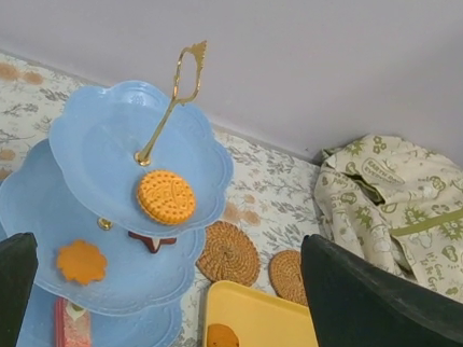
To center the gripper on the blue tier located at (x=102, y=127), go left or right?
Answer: left
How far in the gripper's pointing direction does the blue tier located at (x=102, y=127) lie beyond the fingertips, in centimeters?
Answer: 20.5
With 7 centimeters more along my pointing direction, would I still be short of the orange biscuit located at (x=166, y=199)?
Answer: yes
